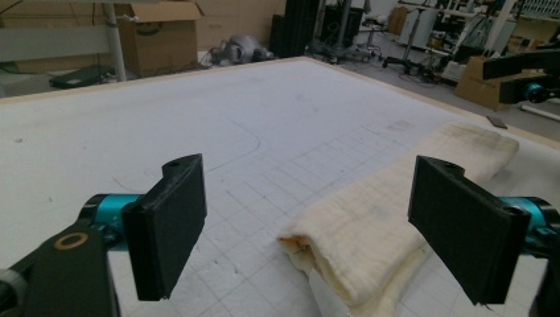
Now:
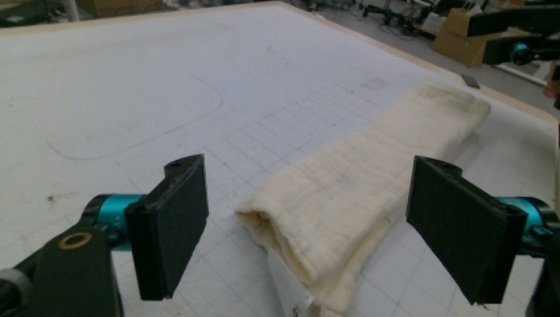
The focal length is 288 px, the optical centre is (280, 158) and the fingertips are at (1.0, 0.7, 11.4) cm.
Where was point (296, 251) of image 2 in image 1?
[336, 272]
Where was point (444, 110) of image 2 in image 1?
[471, 147]
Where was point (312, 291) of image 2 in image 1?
[353, 313]
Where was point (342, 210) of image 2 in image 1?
[377, 238]
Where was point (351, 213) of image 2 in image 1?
[386, 241]
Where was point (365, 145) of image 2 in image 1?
[395, 180]
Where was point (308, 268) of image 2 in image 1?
[348, 289]
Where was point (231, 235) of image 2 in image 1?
[273, 261]
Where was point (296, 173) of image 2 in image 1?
[331, 204]
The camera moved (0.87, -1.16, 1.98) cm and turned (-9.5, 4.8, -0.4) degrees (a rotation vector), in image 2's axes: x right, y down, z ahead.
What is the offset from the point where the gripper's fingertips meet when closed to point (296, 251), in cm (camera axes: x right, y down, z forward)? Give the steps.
Match in image 1: (336, 272)
Lens distortion: small
Without the rotation = (336, 272) rotated by (9.5, -4.8, 0.4) degrees = (309, 219)
Parallax in y = 219 − 251 = -32 px
Pixels from centre = 219 − 158 = 61 px
Depth = (focal length × move down − pixels from centre × move ahead) ÷ parallax = (288 × (-1.16) − 61 × 1.98) ÷ (-32) = (-334.08 − 120.78) ÷ (-32) = -454.86 ÷ (-32) = 14.2 cm
Right of the camera = (x − centre x) × depth ÷ focal length = (296 − 280) × 14.2 ÷ 288 = 0.8 cm
Down from the camera = (y − centre y) × depth ÷ focal length = (251 − 158) × 14.2 ÷ 288 = 4.6 cm
Offset = (right, down, depth) − fingertips = (0.8, 4.6, 14.2) − (1.0, 0.7, 11.4) = (-0.2, 3.9, 2.8) cm
If I closed now, would that point be between the fingertips? no
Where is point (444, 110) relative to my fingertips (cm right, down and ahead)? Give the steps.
Match in image 1: (471, 147)
Lens distortion: small
Without the rotation = (471, 147) rotated by (9.5, -4.8, 0.4) degrees = (441, 101)
Parallax in y = 101 − 110 = -9 px, too small to triangulate
Depth by eye ≈ 30.6 cm
Right of the camera ≈ 17.6 cm
Down from the camera ≈ -5.2 cm
Offset = (right, down, depth) − fingertips = (17.6, -5.2, 30.6) − (1.0, 0.7, 11.4) = (16.6, -5.9, 19.2) cm
If I closed now, would that point be between the fingertips? no
